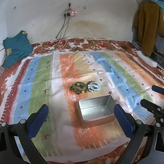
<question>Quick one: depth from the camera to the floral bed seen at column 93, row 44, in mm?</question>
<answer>Roughly 984 mm from the viewpoint.</answer>
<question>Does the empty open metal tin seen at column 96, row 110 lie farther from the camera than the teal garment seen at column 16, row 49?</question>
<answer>no</answer>
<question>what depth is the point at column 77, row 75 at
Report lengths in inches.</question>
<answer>It's roughly 20.1 in from the lens.</answer>
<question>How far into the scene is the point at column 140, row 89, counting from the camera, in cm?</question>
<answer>44.9 cm from the camera.</answer>
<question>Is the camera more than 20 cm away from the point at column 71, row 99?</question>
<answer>yes</answer>
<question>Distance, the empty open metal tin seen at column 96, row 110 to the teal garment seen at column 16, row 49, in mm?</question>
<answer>~1035 mm</answer>
